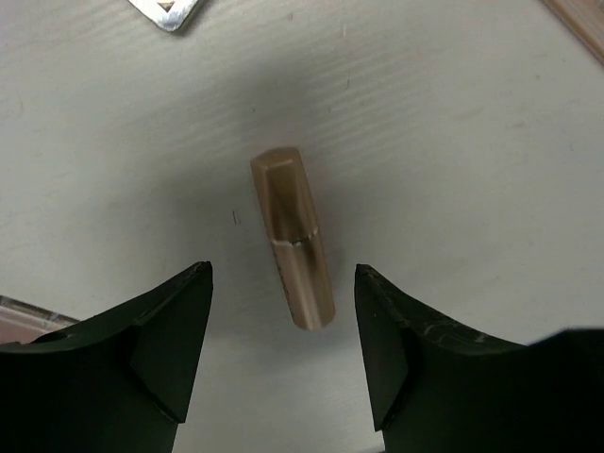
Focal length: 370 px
Query: How wide must the gripper open to fit around the tube at (x=295, y=241)?
Result: 2.0 cm
Query: Give me the direct distance from the table at (x=472, y=142) to the tube at (x=295, y=241).
Result: 8.5 cm
